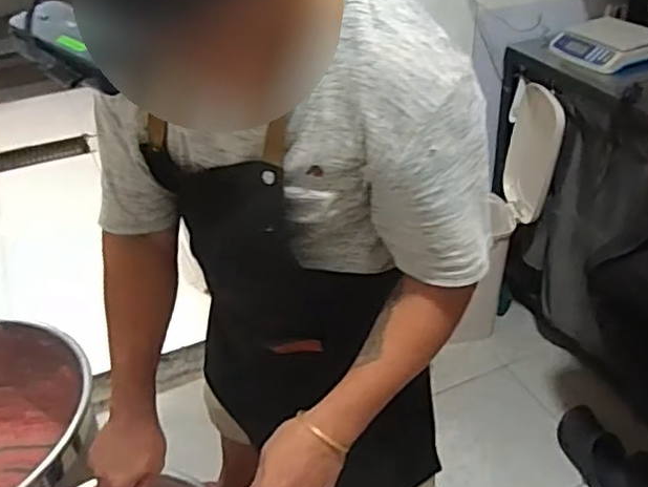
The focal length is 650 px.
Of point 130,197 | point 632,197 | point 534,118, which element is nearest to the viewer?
point 130,197

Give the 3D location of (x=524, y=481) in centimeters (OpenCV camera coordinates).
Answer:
(51.2, 59.1, 169.9)

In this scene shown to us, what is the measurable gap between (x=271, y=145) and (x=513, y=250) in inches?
56.44

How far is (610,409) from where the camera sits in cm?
173.4

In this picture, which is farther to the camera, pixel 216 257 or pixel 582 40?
pixel 582 40

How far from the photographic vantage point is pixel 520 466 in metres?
1.730

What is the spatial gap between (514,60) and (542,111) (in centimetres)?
19.4

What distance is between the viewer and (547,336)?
78.37 inches

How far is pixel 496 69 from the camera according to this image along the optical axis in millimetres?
1839

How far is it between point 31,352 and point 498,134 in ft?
4.544

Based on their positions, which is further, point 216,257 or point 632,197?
point 632,197

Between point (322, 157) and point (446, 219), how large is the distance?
0.144 m

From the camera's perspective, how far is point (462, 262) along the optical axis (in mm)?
706

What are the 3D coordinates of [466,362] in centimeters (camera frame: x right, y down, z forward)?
(41.7, 33.6, 192.2)

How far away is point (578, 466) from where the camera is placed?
1.680 meters

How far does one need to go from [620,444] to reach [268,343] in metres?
1.057

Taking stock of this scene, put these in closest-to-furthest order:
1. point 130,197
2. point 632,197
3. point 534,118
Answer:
point 130,197, point 632,197, point 534,118

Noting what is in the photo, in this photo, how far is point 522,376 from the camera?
189.3 centimetres

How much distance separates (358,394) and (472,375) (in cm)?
122.7

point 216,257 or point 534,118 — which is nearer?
point 216,257

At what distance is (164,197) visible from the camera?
843 mm

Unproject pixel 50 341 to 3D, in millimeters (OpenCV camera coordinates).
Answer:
(-528, 184, 1317)

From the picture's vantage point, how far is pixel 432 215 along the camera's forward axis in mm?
675
